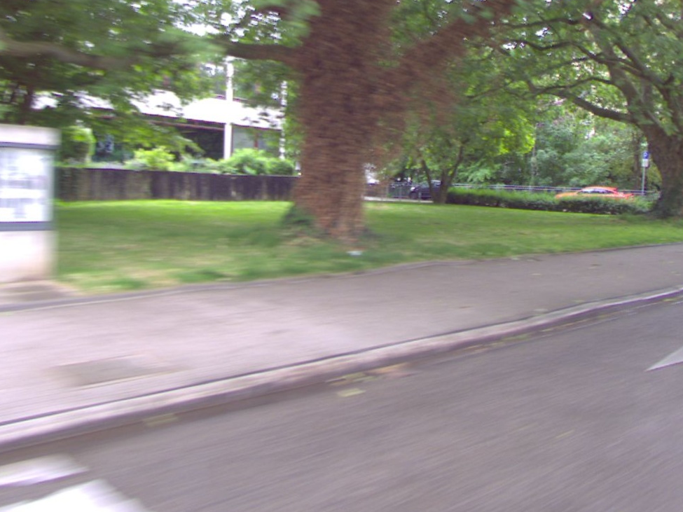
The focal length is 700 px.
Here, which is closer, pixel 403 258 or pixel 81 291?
pixel 81 291

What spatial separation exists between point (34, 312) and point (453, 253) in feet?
25.7

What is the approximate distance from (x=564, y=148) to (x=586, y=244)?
3456 cm

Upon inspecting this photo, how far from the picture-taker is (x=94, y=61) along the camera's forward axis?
12918mm

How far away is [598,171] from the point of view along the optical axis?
45.8 metres

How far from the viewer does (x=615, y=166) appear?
48622mm

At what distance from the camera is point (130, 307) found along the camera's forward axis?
23.9 feet

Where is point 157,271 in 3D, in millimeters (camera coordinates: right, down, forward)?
(-2397, 196, 8908)

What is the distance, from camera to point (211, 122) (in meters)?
46.4

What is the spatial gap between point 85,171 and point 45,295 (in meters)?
20.0

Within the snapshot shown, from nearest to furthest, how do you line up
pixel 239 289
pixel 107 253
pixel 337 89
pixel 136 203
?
pixel 239 289 → pixel 107 253 → pixel 337 89 → pixel 136 203

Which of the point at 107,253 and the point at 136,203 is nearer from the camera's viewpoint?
the point at 107,253

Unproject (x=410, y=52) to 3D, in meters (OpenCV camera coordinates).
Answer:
(1.19, -3.36, 11.91)

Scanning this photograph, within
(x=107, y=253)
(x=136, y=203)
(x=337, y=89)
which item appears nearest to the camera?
(x=107, y=253)

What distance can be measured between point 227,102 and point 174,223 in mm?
24106

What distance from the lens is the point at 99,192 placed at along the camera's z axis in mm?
26464

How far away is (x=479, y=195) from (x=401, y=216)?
20280mm

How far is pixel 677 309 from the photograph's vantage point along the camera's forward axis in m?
9.99

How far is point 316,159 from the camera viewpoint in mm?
12622

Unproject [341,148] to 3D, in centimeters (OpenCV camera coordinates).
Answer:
(-2, -189, 1274)

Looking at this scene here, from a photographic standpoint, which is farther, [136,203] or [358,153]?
[136,203]

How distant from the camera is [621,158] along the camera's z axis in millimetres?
48314

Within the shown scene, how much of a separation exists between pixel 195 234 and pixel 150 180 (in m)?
15.9
